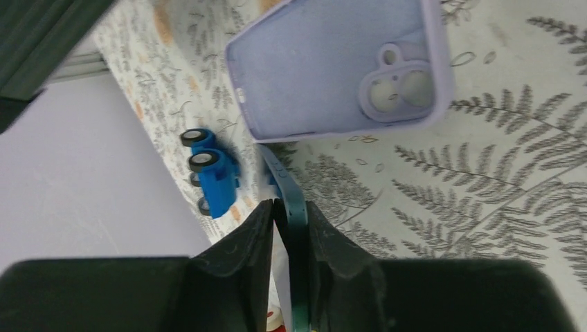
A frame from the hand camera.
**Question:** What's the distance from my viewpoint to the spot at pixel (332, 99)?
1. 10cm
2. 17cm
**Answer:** 2.

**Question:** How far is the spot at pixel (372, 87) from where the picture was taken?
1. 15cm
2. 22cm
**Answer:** 1.

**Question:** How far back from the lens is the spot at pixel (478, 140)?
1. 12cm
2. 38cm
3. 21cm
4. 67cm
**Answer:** 1.

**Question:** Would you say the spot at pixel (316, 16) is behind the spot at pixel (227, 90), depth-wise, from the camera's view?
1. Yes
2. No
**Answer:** 2.

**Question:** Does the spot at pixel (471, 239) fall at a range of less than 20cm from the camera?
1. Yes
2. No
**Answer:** 1.

